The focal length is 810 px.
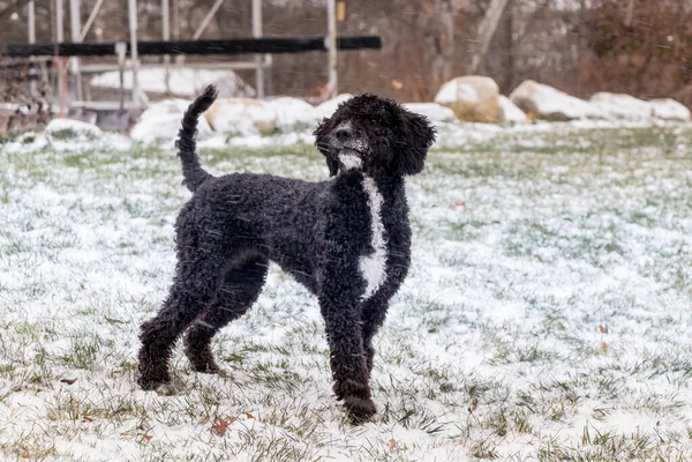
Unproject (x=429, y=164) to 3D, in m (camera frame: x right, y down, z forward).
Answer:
(1.18, -0.94, 11.42)

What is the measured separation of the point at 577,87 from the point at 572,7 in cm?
228

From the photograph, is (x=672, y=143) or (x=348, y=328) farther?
(x=672, y=143)

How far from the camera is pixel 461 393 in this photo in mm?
3717

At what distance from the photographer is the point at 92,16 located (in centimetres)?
1573

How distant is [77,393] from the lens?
3369 millimetres

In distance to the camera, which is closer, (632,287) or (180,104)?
(632,287)

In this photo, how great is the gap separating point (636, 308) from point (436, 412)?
2.36 metres

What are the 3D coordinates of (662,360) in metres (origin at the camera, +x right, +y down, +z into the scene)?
(1.64, 0.67, 4.18)

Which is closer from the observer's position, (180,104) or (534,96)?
(180,104)

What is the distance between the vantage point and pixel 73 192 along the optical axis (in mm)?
7992

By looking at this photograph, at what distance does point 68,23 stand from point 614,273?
79.6ft

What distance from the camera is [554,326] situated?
16.0 ft

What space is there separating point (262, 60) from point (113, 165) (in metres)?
8.07

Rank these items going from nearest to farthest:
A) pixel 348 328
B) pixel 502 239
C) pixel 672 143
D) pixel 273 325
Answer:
pixel 348 328
pixel 273 325
pixel 502 239
pixel 672 143

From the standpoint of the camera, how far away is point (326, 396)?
361 cm

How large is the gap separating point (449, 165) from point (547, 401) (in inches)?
312

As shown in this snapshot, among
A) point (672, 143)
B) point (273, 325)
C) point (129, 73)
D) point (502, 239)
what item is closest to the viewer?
point (273, 325)

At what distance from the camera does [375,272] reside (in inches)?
130

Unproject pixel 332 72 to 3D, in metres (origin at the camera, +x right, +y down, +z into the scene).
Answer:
(-0.26, -3.06, 15.59)

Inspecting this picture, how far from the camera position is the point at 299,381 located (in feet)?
12.3

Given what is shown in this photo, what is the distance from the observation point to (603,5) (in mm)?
19578

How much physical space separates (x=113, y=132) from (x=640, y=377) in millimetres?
11340
